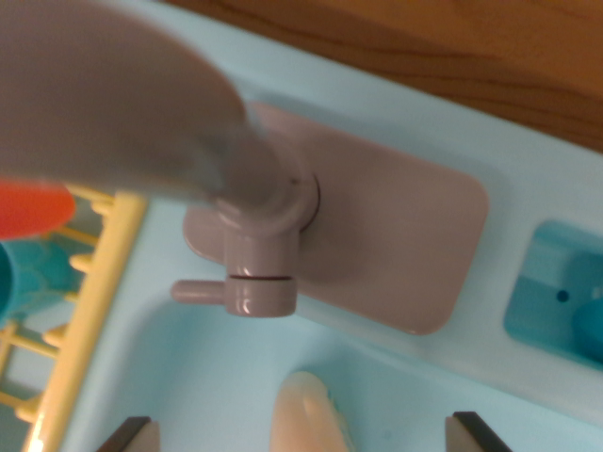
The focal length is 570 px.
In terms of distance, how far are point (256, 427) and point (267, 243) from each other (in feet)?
0.45

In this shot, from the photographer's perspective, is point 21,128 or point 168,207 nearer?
point 21,128

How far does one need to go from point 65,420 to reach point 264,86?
0.12 meters

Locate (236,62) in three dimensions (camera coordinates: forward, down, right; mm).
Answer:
(186, -55, -22)

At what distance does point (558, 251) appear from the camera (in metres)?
0.22

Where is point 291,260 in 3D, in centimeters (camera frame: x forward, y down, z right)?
(13.8, 0.7, -0.3)

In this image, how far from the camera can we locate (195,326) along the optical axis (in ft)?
0.78

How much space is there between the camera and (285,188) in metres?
0.12

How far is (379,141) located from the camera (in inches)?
7.17

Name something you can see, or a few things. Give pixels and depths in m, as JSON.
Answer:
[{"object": "grey faucet", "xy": [251, 235], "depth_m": 0.130}, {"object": "detergent", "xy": [306, 414], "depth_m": 0.203}, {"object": "pale blue sink", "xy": [216, 376], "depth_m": 0.245}]

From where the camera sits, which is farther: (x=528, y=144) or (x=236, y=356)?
(x=236, y=356)

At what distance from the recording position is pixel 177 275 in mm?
185

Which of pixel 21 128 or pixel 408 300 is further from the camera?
pixel 408 300

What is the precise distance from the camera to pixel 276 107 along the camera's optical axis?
0.562 ft

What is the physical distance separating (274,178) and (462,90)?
196mm

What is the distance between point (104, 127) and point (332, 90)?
145 millimetres

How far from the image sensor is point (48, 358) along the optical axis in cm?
24.7

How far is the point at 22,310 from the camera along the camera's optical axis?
20.3 cm
